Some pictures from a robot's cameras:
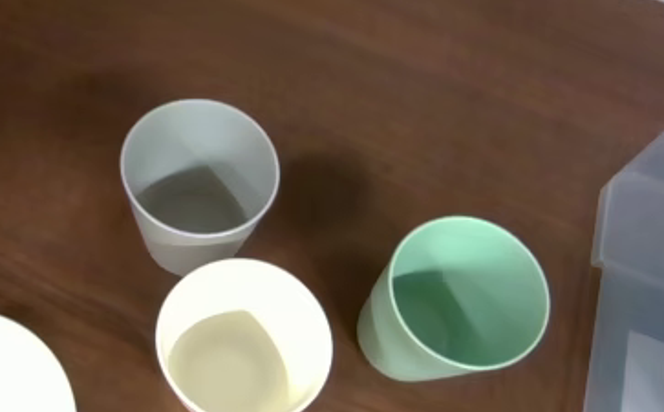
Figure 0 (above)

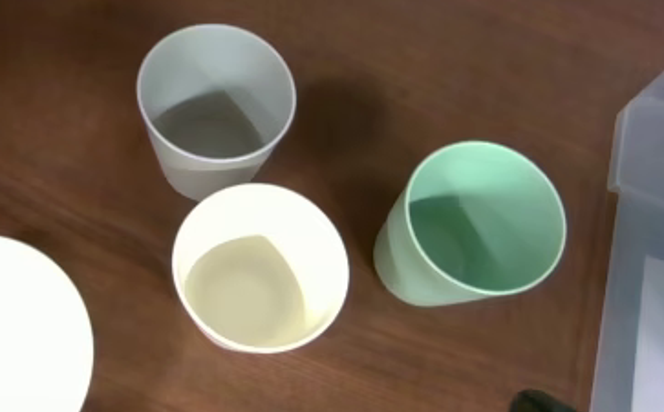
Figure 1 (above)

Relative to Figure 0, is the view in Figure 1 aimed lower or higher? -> Lower.
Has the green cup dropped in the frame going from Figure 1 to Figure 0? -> Yes.
